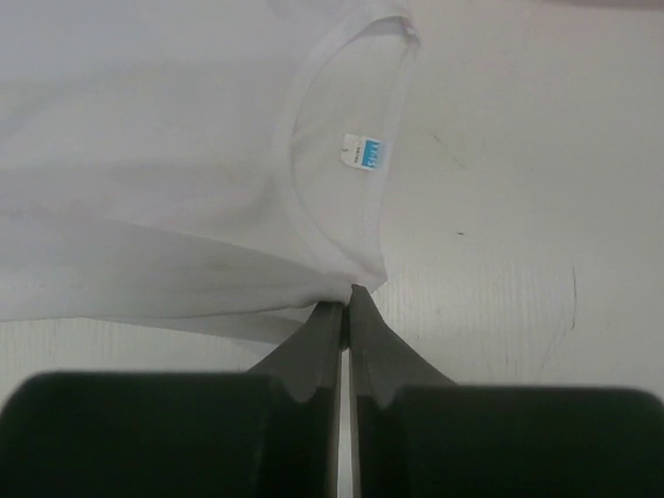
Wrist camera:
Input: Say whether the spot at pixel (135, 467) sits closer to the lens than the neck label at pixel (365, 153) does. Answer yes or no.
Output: yes
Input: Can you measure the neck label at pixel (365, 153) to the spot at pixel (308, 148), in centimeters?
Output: My estimate is 4.1 cm.
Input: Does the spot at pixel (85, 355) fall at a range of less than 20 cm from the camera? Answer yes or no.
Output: no
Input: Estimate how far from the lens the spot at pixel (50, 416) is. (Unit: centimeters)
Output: The spot at pixel (50, 416) sits about 3.3 cm away.
